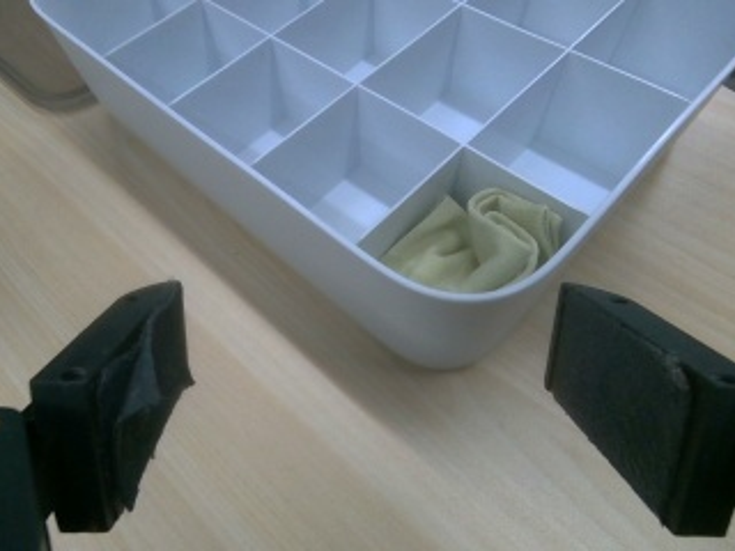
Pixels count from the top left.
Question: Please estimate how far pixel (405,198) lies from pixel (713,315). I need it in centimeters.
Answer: 14.8 cm

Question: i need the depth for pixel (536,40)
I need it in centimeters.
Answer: 24.6 cm

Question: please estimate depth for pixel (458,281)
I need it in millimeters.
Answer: 211 mm

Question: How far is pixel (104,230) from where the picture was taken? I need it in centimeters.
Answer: 26.7 cm

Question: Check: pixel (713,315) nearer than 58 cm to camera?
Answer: yep

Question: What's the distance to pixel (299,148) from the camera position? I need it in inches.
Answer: 9.1 in

